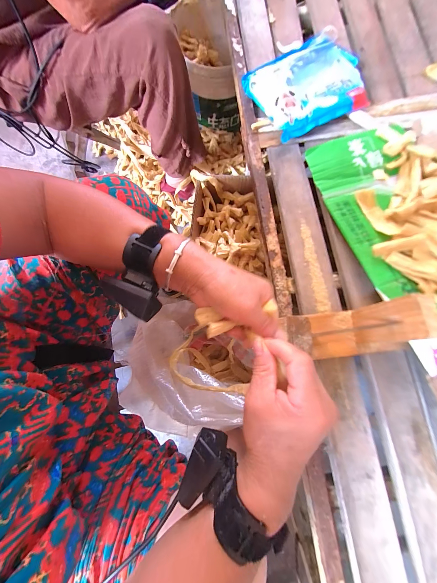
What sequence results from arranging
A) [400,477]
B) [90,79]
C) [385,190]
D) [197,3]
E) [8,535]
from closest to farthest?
[8,535], [400,477], [385,190], [90,79], [197,3]

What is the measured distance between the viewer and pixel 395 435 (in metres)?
0.281

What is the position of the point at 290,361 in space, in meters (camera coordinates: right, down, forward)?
(0.062, 0.059, 0.179)

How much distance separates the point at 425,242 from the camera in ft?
0.974

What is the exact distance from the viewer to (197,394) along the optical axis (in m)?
0.433

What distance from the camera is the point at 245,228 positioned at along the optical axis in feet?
1.629

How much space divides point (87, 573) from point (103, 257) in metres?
0.347

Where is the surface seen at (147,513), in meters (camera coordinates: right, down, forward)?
(-0.087, 0.272, 0.259)

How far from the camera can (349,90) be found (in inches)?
14.97

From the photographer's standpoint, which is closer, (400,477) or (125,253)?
(125,253)

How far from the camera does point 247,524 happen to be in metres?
0.166

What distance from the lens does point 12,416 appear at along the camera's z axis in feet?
0.608

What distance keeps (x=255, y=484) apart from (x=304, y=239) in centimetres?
32.0

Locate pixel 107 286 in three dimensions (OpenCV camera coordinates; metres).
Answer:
(-0.125, -0.006, 0.238)

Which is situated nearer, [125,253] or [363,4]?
[125,253]

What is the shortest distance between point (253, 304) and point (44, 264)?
290 millimetres

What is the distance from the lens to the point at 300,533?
1.517 feet

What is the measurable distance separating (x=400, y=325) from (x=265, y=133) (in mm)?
390

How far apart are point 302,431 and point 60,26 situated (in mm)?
718

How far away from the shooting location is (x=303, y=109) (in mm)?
375

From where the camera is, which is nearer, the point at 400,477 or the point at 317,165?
the point at 400,477

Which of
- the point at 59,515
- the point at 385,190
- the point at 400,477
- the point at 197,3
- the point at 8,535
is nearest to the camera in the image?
the point at 8,535

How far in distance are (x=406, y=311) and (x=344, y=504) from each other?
25.9 cm
